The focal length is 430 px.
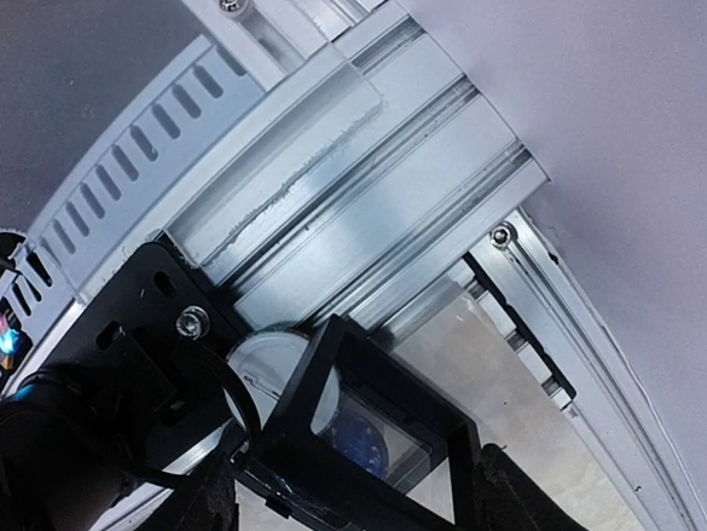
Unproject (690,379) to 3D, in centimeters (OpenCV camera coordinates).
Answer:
(14.6, 5.0, 14.0)

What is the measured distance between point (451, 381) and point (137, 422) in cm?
12.8

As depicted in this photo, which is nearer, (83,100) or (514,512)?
(514,512)

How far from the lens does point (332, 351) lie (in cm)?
12.5

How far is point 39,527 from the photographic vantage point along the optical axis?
0.321 feet

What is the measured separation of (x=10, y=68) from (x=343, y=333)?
0.647ft

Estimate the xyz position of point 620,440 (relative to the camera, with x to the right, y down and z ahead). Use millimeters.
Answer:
(160, 106, 207)

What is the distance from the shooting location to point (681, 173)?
8.1 cm

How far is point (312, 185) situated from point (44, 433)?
133mm

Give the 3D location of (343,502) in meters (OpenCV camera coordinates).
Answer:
(-0.002, 0.052, 0.084)

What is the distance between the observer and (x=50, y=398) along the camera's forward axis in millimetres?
130

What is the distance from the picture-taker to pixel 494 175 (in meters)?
0.146

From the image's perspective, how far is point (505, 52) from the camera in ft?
0.365

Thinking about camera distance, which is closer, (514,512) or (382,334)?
(514,512)

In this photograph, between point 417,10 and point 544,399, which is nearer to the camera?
point 417,10

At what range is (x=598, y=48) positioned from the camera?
3.05 inches

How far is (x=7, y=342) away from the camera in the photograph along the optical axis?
168 millimetres

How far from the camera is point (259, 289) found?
0.503 ft

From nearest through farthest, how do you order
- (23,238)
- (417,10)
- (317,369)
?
1. (317,369)
2. (417,10)
3. (23,238)

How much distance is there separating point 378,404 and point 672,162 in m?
0.120

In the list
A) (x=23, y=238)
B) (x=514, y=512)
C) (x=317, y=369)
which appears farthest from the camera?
(x=23, y=238)

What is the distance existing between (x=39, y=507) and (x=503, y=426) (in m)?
0.174

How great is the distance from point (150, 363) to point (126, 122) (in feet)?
0.310
